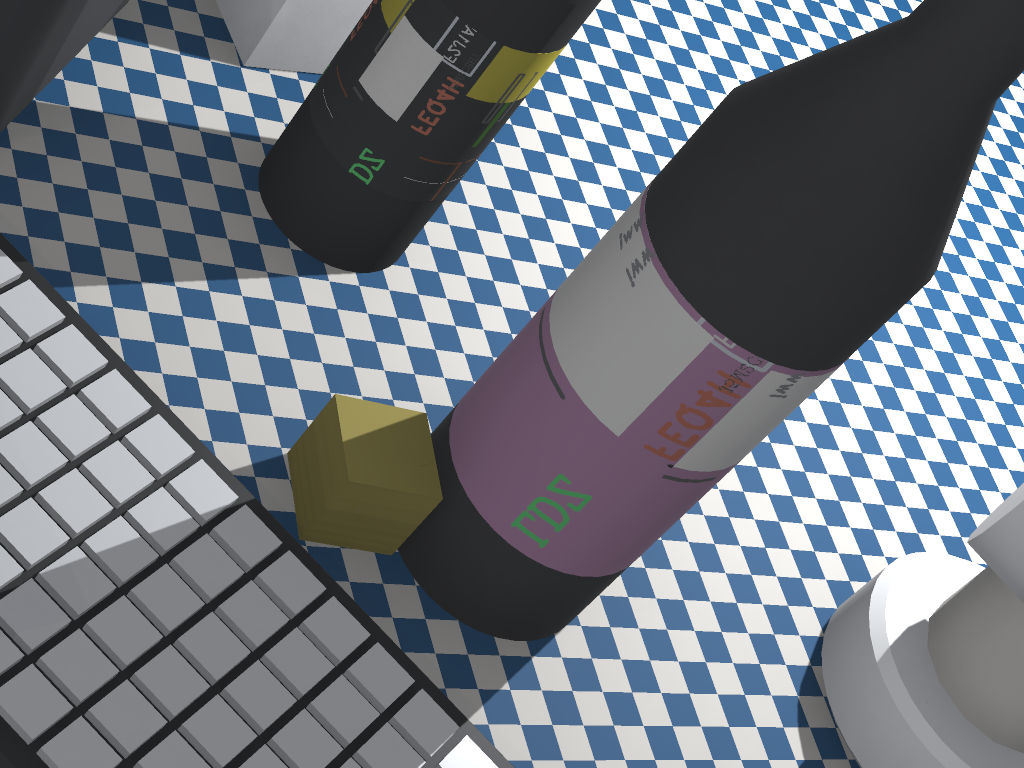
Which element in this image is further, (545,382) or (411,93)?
(411,93)

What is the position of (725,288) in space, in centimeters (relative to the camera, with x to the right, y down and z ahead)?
(5.8, -2.6, 57.0)

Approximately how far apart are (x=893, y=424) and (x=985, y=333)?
10.7 centimetres

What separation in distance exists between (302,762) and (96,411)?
0.122m

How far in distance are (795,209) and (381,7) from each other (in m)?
0.195

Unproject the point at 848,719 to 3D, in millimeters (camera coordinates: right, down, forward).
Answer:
(116, 116, 730)

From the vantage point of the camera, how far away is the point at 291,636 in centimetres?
61.0

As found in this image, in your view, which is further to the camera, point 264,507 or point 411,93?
point 411,93

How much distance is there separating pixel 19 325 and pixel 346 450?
10.4 centimetres

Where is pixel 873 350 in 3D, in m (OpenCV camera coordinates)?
(0.153, -0.014, 0.894)

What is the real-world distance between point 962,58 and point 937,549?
33.8 centimetres

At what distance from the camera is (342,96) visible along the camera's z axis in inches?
27.74

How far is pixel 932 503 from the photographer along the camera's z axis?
33.48 inches

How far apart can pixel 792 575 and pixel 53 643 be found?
12.09 inches

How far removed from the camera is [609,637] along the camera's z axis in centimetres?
70.5

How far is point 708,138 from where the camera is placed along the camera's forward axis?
57.4 cm

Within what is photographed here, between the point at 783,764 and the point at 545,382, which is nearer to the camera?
the point at 545,382

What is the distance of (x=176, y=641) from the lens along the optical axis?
0.588 metres

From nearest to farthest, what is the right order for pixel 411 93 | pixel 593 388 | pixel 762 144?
pixel 762 144, pixel 593 388, pixel 411 93

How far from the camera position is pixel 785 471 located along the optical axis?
0.811 meters

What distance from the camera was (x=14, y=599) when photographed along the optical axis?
0.566 metres

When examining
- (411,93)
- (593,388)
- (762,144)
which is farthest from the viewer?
(411,93)

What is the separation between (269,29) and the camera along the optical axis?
0.769m
